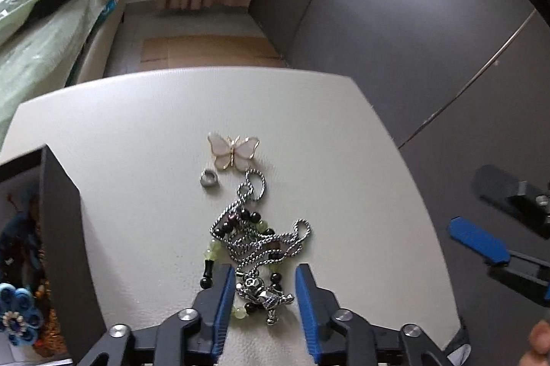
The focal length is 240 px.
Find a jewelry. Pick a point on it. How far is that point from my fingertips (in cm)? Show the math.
Where the fingertips would meet: at (263, 270), depth ≈ 13.1 cm
Jewelry: at (252, 244), depth ≈ 15.4 cm
Forward = object depth − fingertip depth = 15.4 − 13.1 = 2.3 cm
Right of the fingertips ≈ -0.7 cm
Down from the fingertips ≈ -1.2 cm
Total distance = √(forward² + right² + down²) = √(2.3² + (-0.7)² + (-1.2)²) = 2.7 cm
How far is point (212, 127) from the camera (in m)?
0.18
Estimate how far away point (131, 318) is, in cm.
11.6
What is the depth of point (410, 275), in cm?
18.2
